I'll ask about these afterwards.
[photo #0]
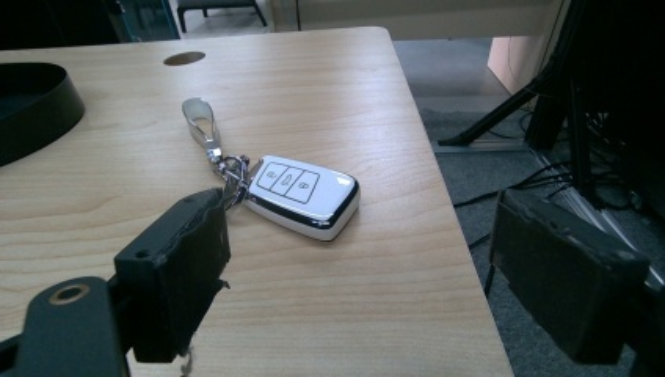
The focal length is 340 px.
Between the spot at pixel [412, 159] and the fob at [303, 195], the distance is 8.2 cm.
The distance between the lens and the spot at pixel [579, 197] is 108.9 cm.
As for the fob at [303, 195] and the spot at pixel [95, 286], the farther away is the fob at [303, 195].
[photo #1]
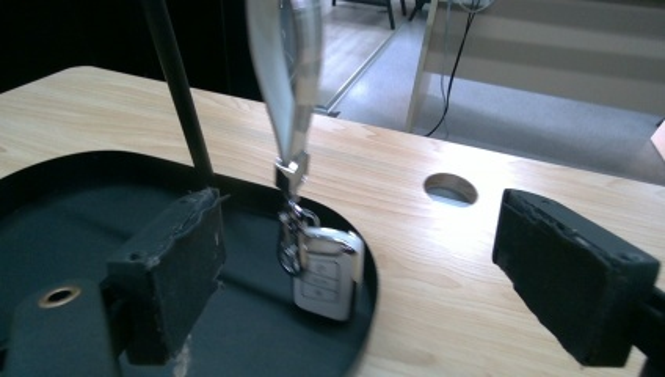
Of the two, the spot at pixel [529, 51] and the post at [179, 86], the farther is the spot at pixel [529, 51].
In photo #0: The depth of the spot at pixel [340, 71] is 34.1 cm.
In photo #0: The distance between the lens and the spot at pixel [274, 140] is 24.6 cm.
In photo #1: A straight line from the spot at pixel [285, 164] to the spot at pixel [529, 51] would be 130.4 cm long.
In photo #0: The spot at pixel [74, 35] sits 122.4 cm from the camera.
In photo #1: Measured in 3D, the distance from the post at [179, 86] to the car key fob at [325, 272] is 14.2 cm.
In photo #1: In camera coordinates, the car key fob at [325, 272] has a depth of 18.1 cm.
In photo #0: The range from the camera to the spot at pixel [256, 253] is 16.5 cm.
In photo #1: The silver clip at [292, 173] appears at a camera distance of 15.9 cm.
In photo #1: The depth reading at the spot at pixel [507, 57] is 119.4 cm.
